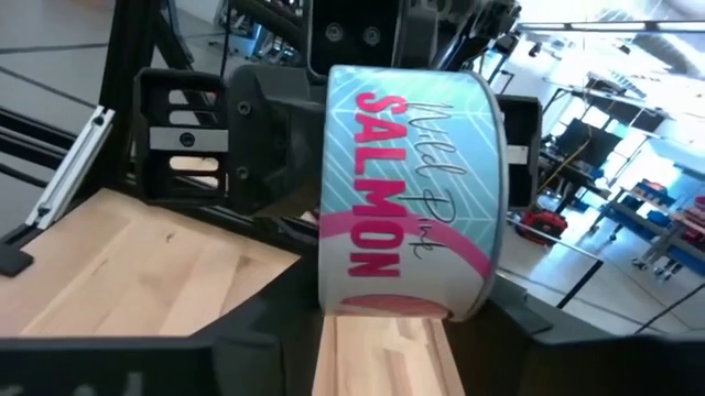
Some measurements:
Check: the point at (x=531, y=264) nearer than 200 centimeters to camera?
No.

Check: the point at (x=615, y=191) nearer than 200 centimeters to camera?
No.

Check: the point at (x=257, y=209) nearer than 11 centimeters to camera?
No.

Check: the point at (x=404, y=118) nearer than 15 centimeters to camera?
Yes.

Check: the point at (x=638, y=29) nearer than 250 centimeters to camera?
No.

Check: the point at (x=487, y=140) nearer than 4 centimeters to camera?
No.

